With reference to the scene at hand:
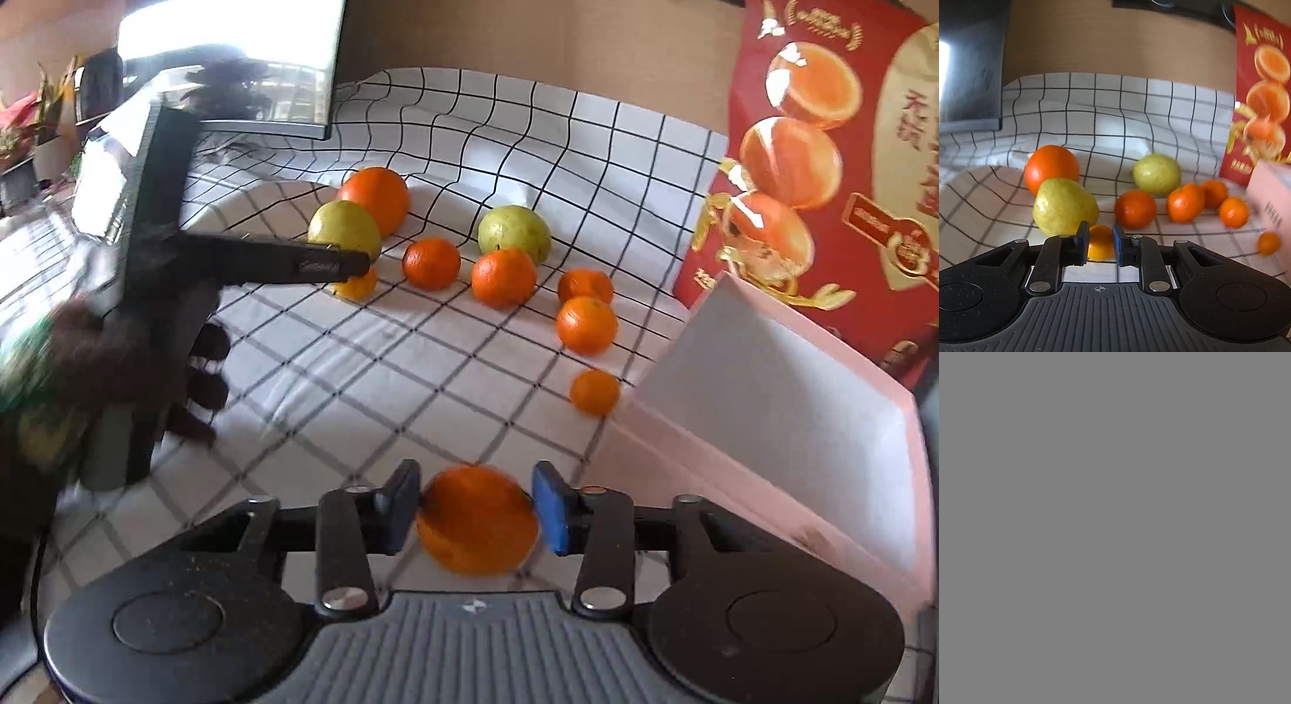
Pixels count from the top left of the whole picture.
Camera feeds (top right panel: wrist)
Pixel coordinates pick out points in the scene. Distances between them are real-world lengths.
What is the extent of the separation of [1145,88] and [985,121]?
0.27 meters

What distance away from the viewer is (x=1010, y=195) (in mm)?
253

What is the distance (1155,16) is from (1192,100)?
17.8 centimetres

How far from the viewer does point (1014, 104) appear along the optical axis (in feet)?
1.01

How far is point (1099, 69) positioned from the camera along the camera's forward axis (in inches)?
13.16

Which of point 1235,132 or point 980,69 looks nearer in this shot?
point 980,69

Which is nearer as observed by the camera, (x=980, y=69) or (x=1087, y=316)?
(x=1087, y=316)

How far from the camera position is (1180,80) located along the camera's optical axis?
33.9 centimetres

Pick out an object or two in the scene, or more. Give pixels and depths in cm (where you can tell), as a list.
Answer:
- pink box (1283, 195)
- dark screen (944, 68): 19.0 cm
- large orange (1051, 168): 22.6 cm
- black grid (963, 206): 18.6 cm
- mandarin (1135, 213): 20.6 cm
- small yellow-orange citrus (1100, 246): 16.7 cm

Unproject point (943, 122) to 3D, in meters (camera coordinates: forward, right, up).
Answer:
(0.222, -0.261, 0.085)

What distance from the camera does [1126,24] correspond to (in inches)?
11.65

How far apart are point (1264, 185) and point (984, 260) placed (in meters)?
0.33

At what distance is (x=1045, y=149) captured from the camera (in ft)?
0.79

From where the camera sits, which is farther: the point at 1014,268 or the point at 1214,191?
the point at 1214,191

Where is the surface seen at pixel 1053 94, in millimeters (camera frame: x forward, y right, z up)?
(344, -111, 152)

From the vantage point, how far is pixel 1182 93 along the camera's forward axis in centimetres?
34.6

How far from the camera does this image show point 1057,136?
32.6 cm

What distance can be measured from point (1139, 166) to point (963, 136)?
33.5 cm
